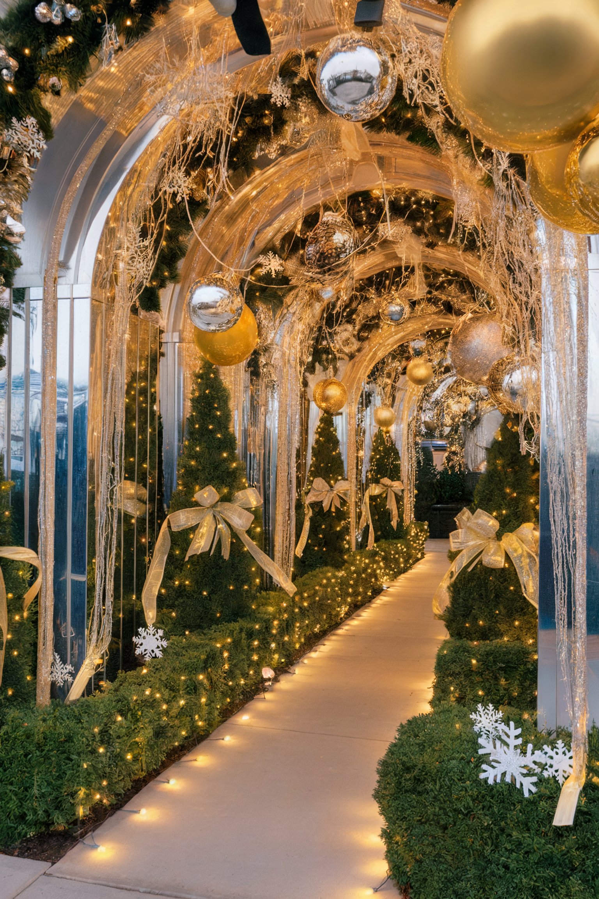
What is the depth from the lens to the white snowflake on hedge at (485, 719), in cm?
264.5
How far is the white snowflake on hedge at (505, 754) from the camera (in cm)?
233.6
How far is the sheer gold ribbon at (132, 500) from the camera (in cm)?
448.4
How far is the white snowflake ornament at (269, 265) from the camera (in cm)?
557.0
